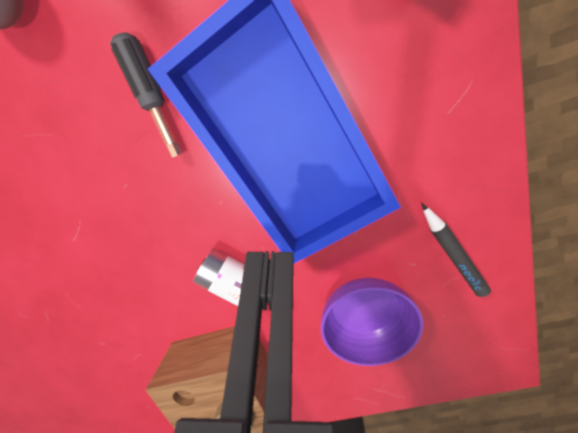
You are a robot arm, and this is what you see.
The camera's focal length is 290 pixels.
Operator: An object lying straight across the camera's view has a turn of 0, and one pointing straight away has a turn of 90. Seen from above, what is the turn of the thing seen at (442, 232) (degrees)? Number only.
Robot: 51
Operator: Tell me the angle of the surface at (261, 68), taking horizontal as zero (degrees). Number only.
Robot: 0
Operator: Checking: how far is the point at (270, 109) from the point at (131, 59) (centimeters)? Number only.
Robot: 9
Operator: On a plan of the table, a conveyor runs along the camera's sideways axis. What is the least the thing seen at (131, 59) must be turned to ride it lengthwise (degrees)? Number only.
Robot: 72
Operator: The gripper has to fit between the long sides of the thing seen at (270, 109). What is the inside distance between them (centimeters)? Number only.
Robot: 7
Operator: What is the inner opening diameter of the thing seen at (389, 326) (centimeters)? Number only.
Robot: 8
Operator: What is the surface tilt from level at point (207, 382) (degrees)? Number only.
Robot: 1
